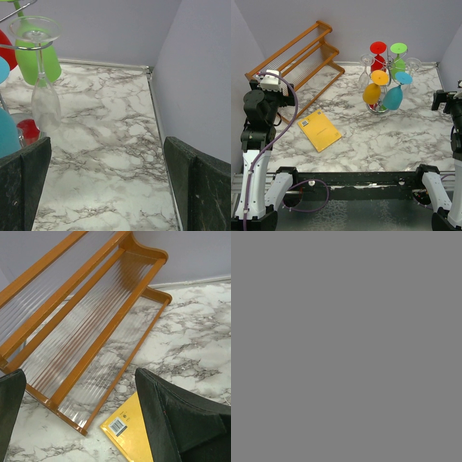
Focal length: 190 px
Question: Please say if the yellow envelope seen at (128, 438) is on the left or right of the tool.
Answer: right

